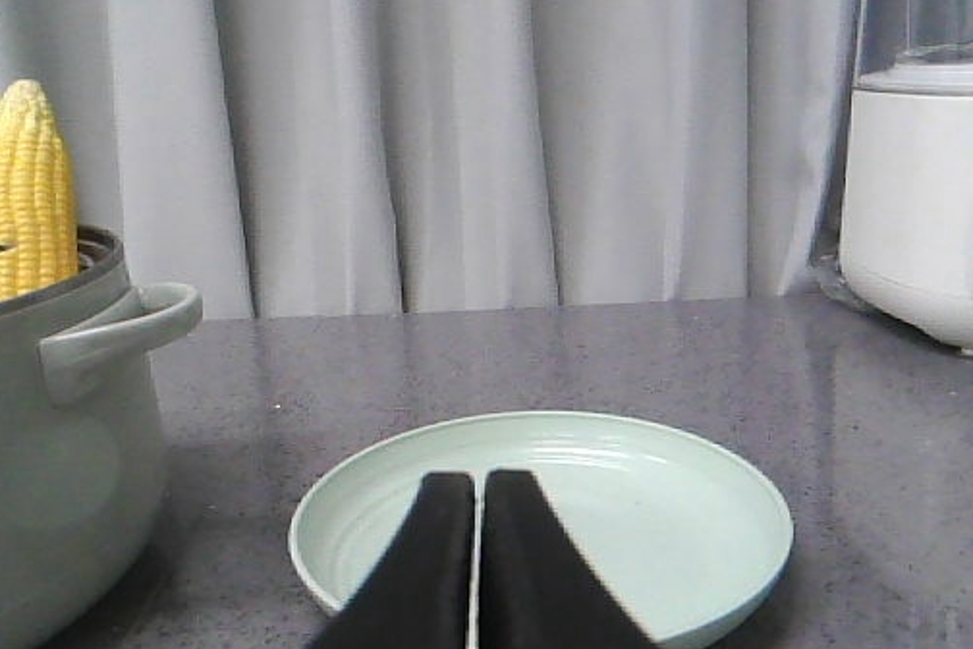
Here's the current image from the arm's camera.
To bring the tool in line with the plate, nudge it right.
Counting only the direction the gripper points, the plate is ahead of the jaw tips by 0.244 meters.
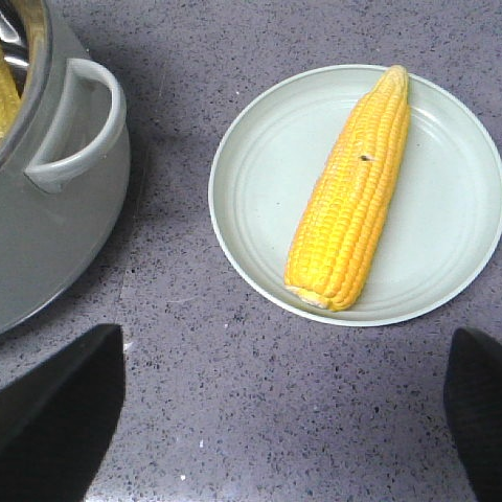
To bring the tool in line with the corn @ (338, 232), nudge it right.
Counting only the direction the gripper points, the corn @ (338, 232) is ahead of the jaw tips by 0.190 meters.
